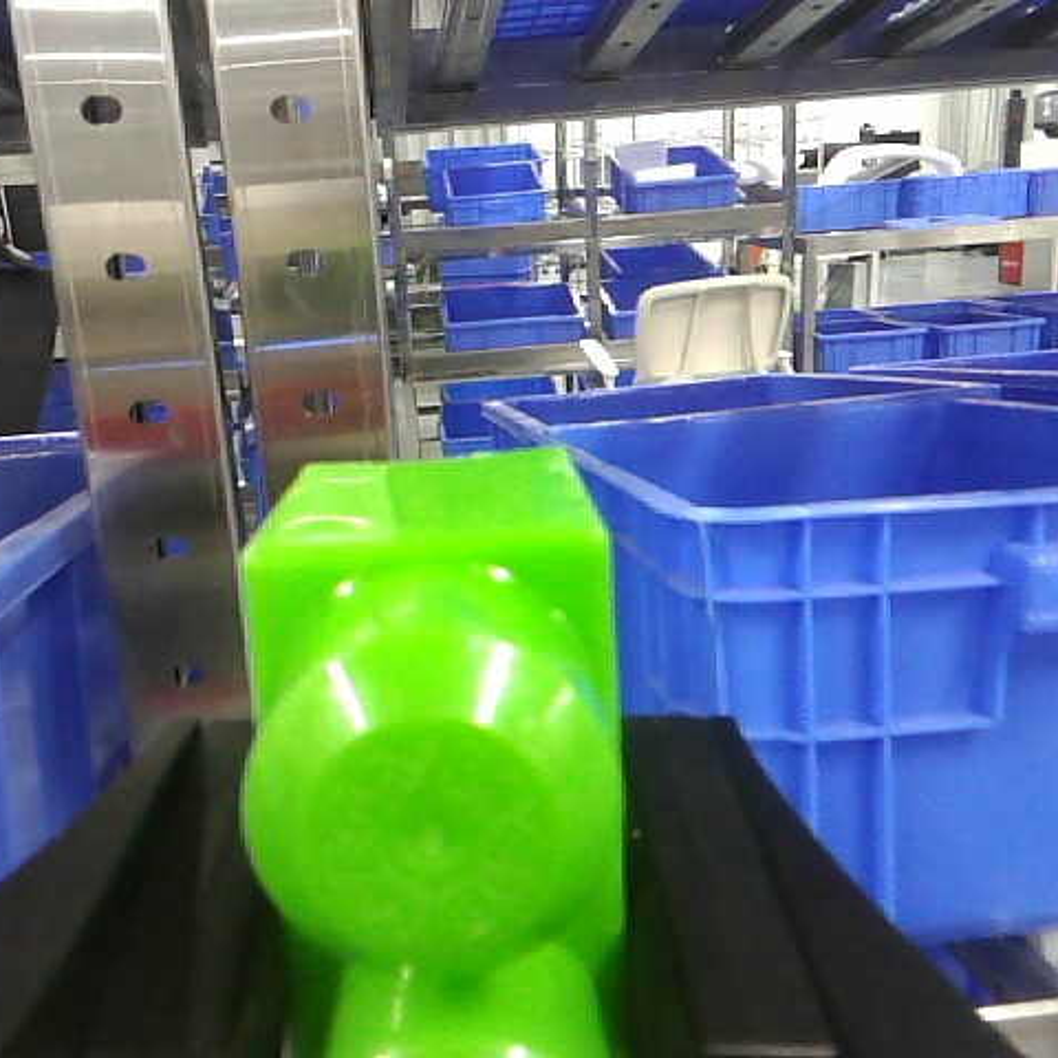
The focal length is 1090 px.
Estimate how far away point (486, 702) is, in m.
0.08
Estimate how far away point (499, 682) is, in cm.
8.3
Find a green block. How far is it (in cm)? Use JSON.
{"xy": [433, 781], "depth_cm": 8.1}
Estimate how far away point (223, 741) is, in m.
0.11
